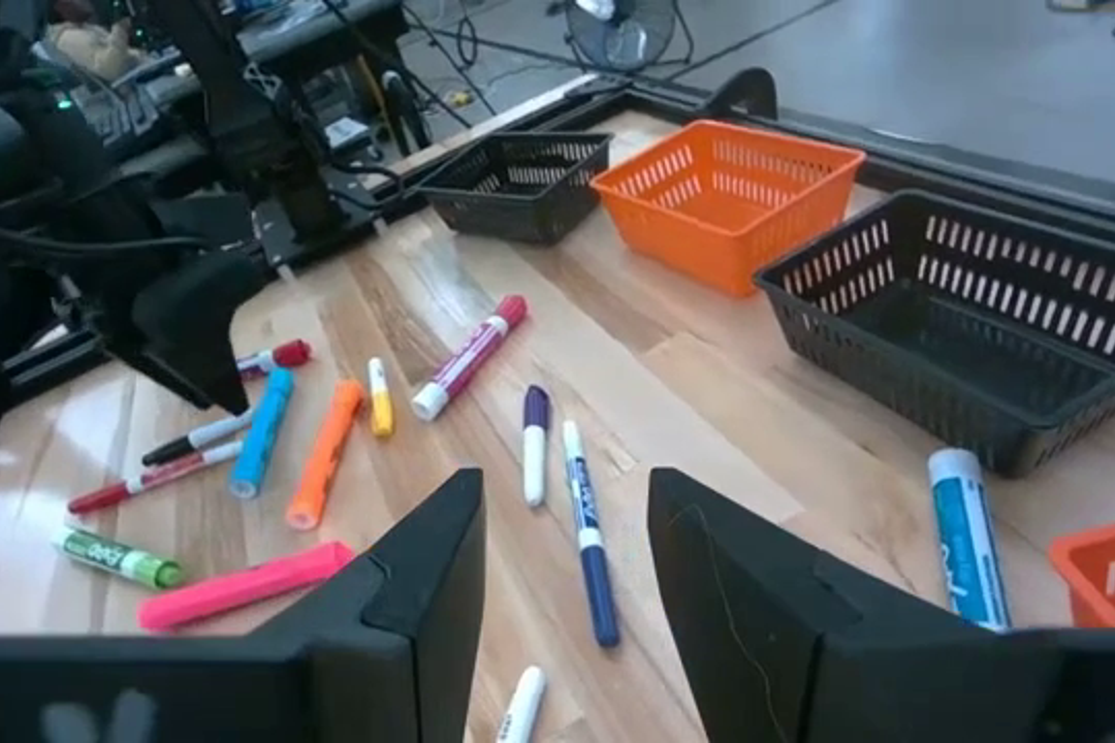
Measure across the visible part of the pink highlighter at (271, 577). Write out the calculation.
True size ≈ 12.0 cm
Opposite edges: (138, 619), (351, 553)
Size in pixels = √((351 − 138)² + (619 − 553)²) = 223 px
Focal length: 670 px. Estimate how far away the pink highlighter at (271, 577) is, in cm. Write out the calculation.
Distance = focal length × true size / size in pixels = 670 × 12.0 / 223 = 36.1 cm
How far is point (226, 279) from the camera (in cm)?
35.3
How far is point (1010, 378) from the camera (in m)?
0.318
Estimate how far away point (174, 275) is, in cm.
35.1
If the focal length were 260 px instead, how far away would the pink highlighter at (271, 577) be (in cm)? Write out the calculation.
Distance = focal length × true size / size in pixels = 260 × 12.0 / 223 = 14.0 cm
